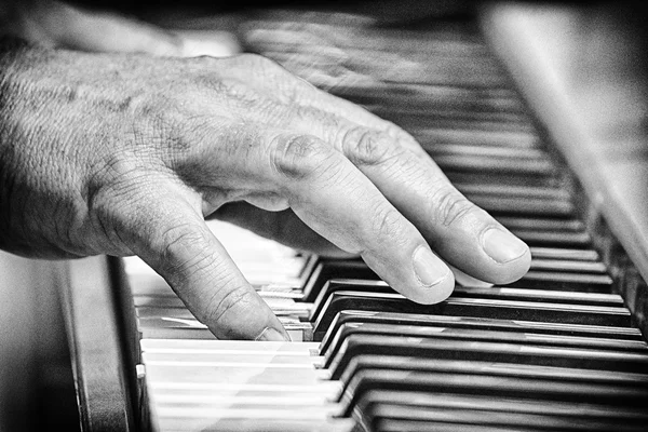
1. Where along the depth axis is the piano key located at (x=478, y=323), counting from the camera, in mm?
431 mm
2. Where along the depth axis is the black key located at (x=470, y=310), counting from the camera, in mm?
439 mm
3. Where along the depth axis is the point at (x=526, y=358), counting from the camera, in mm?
414 mm
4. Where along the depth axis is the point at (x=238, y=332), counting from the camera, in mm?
418 mm
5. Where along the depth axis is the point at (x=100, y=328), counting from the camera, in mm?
429 mm
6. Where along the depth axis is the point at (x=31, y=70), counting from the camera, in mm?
502 mm
